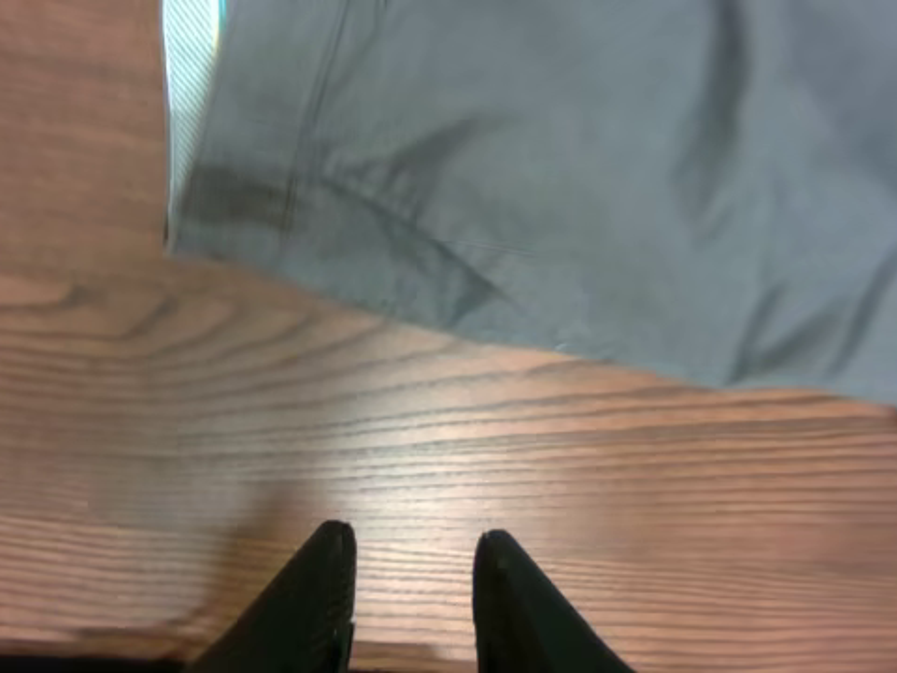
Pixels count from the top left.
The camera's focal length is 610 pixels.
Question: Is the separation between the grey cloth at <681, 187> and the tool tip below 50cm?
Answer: Yes

